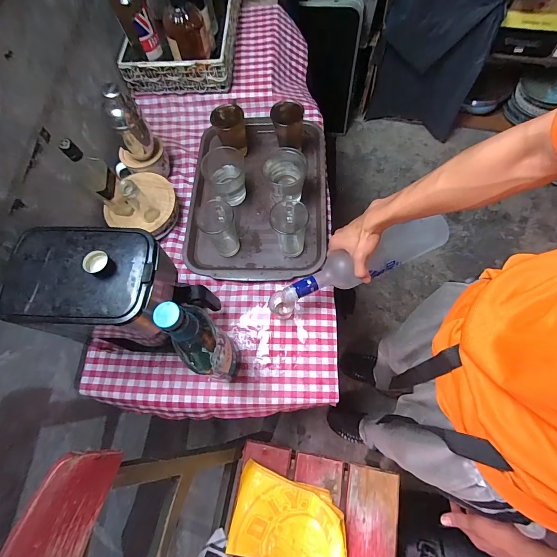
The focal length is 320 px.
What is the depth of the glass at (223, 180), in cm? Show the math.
Endpoints: (230, 147), (230, 206)
Physical size ≈ 13.1 cm
Size in pixels = 206 − 147 = 59 px
Depth = focal length × physical size ÷ size in pixels = 320 × 13.1 ÷ 59 = 71.1 cm
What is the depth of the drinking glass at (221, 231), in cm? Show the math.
Endpoints: (213, 198), (225, 257)
Physical size ≈ 12.1 cm
Size in pixels = √((225 − 213)² + (257 − 198)²) = 60 px
Depth = focal length × physical size ÷ size in pixels = 320 × 12.1 ÷ 60 = 64.5 cm
